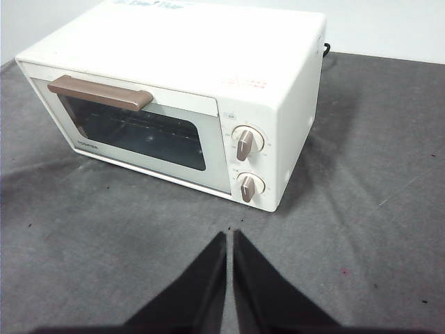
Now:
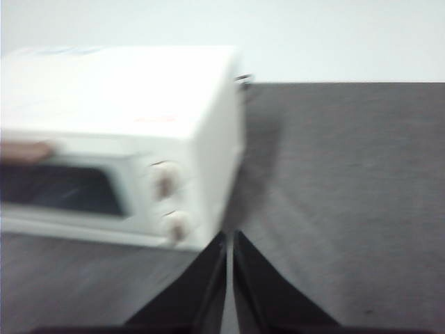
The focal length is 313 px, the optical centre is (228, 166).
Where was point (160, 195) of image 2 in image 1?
[238, 156]
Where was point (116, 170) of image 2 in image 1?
[202, 125]
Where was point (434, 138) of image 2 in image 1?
out of view
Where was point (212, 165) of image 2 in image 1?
[290, 133]
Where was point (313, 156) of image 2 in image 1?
[390, 139]
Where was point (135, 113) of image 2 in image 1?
[228, 73]
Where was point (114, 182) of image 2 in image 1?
[196, 137]
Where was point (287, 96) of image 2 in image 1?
[369, 71]
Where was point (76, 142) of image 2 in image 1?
[171, 95]
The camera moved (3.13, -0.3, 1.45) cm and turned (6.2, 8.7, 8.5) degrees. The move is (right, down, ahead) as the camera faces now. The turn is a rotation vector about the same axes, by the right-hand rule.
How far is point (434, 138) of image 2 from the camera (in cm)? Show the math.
Same point in image 1: out of view, so can't triangulate
Estimated depth: about 55.3 cm
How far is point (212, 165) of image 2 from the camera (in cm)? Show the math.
Same point in image 1: (290, 133)
Lens distortion: small
Corrected for the turn = (290, 133) rotated by (-6.2, -8.7, -8.5) degrees = (239, 162)
Disparity in x = 239 - 212 = 27 px
Pixels from centre = 239 - 228 = 11 px
Depth = (focal length * move right - pixels from centre * move ahead) / disparity = (313 * 3.13 - 11 * 1.45) / 27 = (979.69 - 15.95) / 27 = 963.74 / 27 = 35.7 cm
